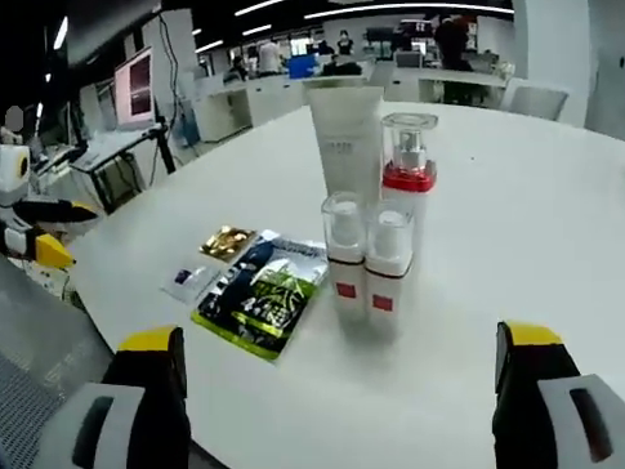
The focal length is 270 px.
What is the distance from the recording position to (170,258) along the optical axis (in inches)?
14.32

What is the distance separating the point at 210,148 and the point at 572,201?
371.4cm

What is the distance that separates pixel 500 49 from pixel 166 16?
608.5 centimetres

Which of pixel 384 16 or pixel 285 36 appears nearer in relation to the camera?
pixel 384 16

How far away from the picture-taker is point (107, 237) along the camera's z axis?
44.8 centimetres

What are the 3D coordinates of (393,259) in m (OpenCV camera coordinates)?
(0.050, 0.016, 0.164)

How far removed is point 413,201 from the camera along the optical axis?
18.2cm

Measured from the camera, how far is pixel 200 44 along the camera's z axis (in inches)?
169.80

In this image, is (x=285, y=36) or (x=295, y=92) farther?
(x=285, y=36)

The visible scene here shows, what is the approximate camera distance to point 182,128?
136.53 inches

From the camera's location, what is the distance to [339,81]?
98.14 inches

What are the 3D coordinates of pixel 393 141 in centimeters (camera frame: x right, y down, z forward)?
(5.7, -6.6, 18.0)

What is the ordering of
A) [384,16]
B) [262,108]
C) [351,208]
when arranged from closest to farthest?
[351,208], [262,108], [384,16]

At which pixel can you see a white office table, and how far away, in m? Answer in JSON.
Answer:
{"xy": [549, 235], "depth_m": 0.264}

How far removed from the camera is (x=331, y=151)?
8.26 inches

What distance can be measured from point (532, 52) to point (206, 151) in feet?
12.859

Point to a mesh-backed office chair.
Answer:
[21, 351]

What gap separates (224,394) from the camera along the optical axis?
197 millimetres

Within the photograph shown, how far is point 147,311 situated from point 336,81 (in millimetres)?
2814
